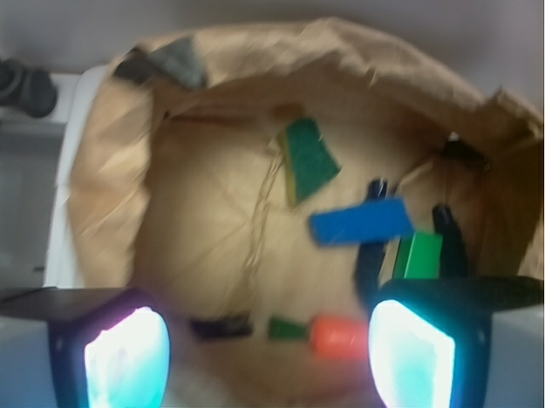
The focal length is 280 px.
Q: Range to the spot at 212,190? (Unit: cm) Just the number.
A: 22.4
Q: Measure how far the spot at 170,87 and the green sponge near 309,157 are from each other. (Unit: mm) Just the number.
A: 113
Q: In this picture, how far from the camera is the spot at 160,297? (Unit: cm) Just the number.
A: 21.7
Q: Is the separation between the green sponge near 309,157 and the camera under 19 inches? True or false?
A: true
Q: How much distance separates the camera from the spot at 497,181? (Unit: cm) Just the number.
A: 18.6
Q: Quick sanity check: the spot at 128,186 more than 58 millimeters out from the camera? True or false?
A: true
